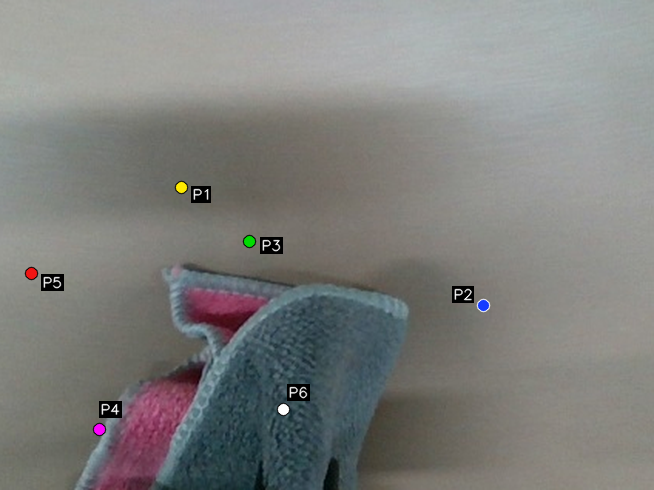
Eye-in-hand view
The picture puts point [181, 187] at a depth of 17.4 centimetres.
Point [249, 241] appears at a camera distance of 17.6 centimetres.
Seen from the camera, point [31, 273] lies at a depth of 18.1 centimetres.
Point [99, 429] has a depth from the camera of 19.1 centimetres.
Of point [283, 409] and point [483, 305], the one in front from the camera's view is point [283, 409].
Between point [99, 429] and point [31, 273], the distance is 5.4 centimetres.
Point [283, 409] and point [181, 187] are 7.5 centimetres apart.
